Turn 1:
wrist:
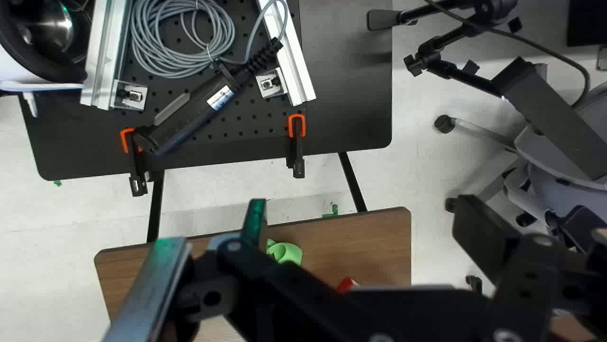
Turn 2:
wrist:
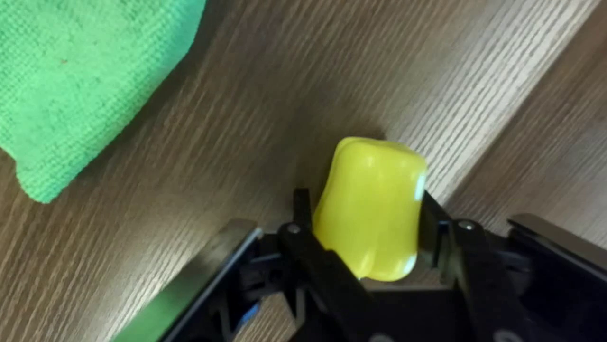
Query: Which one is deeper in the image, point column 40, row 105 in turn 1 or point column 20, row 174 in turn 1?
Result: Point column 20, row 174 in turn 1.
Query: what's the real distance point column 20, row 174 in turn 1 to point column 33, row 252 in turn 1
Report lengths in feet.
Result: 1.0 feet.
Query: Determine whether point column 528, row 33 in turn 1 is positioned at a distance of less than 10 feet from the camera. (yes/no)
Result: Yes.
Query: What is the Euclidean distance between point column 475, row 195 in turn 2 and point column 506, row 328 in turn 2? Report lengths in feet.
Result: 0.4 feet.
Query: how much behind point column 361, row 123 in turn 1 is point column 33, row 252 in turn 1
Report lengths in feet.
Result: 2.5 feet.
